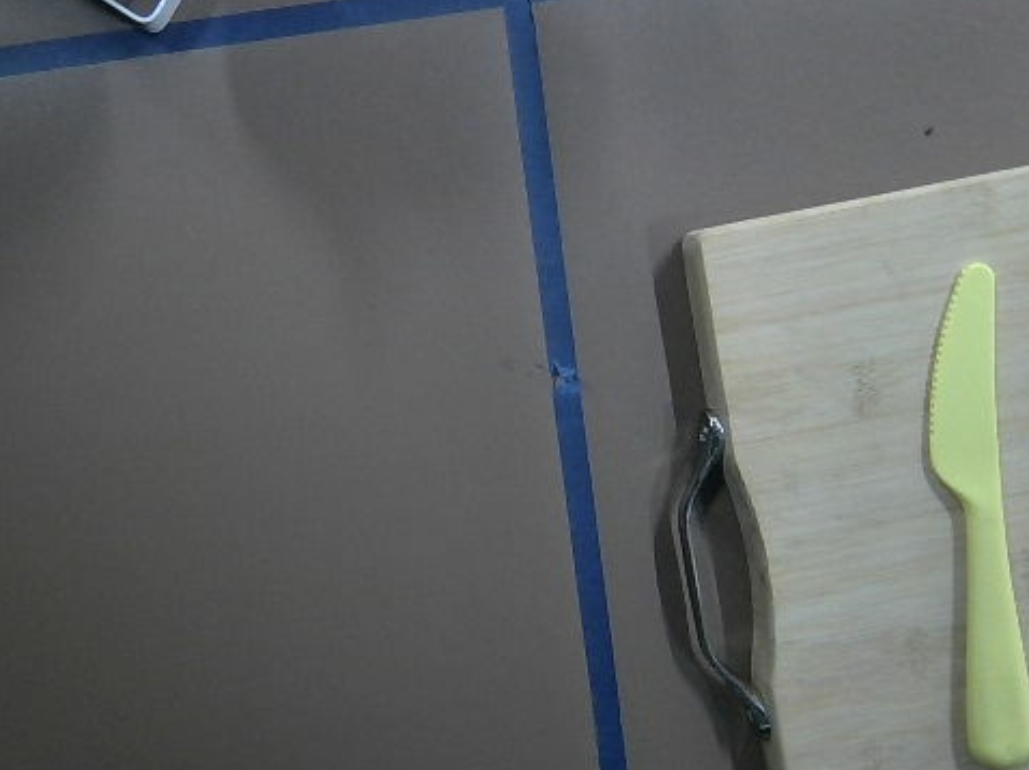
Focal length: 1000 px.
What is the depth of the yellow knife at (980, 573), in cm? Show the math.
True size: about 16.1 cm
Endpoints: (954, 284), (998, 768)
Size in the image = sqrt((998 - 954)^2 + (768 - 284)^2) = 486 px
Depth = focal length * true size / size in the image = 1000 * 16.1 / 486 = 33.1 cm
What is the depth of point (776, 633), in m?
0.33
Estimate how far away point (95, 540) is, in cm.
33.2
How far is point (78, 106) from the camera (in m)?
0.33
